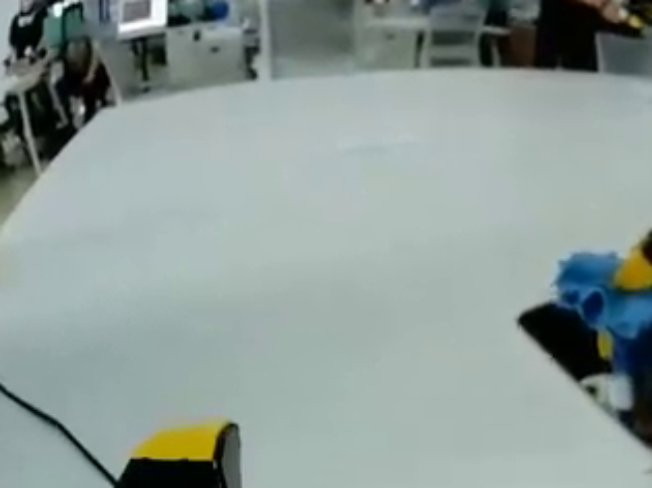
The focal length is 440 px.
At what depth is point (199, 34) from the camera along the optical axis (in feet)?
8.59

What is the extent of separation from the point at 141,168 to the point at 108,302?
0.33m

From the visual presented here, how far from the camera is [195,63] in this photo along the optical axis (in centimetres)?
263.6

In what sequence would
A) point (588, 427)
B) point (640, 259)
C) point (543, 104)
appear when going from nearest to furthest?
point (588, 427) → point (640, 259) → point (543, 104)

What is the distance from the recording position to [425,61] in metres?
2.99

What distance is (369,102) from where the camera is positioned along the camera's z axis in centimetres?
85.7

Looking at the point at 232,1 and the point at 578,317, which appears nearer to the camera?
the point at 578,317

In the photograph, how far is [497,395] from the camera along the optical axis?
0.800 ft

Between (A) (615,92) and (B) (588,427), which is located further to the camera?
(A) (615,92)

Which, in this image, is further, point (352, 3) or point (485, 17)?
point (485, 17)

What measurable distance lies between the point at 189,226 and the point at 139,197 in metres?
0.13

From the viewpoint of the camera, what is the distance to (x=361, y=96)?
905 mm

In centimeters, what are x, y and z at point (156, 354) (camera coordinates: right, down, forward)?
(-13.3, 7.9, 30.8)

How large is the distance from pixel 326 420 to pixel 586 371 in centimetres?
17.0

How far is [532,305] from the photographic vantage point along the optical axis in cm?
30.9

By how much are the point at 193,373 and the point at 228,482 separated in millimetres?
207

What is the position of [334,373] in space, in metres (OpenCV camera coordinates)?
(0.002, 0.083, 0.280)

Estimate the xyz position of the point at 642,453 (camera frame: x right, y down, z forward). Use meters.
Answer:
(0.170, 0.127, 0.182)

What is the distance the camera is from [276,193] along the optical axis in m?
0.52

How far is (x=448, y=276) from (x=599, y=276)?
0.12 metres

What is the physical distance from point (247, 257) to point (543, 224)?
297 millimetres

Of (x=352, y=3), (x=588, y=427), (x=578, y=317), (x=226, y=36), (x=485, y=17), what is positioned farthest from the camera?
(x=485, y=17)

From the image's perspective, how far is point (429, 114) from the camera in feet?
2.51
